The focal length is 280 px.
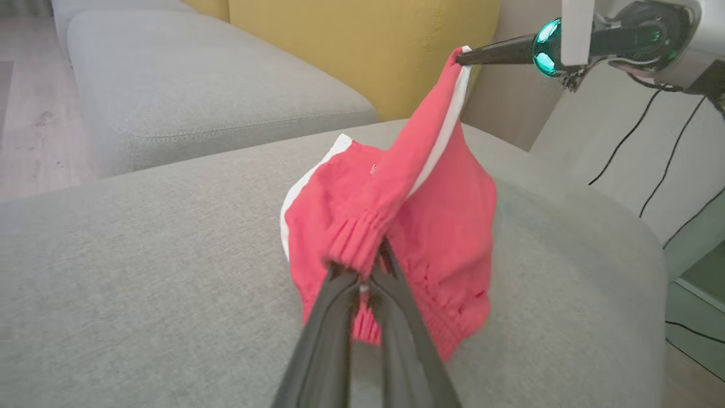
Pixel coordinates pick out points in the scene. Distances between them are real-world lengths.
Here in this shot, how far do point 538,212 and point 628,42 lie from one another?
0.662ft

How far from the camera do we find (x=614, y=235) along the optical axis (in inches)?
14.76

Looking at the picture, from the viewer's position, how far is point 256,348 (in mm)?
160

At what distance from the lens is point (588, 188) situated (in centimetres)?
47.9

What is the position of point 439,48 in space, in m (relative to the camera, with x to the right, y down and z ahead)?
(0.177, -0.396, 0.639)

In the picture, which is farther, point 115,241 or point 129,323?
point 115,241

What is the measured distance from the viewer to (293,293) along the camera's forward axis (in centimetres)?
19.0

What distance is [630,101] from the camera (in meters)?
0.79

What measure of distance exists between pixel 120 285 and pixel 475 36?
0.85 m

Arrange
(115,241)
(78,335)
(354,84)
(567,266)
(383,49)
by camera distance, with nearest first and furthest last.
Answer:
(78,335) < (115,241) < (567,266) < (383,49) < (354,84)

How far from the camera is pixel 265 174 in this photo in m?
0.30

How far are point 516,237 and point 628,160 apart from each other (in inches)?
33.41

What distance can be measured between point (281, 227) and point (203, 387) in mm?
121

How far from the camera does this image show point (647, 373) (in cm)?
22.4

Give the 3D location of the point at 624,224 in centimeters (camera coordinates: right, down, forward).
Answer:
(40.4, 1.1, 41.4)

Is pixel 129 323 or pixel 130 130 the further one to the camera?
pixel 130 130

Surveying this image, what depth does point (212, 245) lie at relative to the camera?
0.21m

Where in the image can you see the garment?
(435, 226)
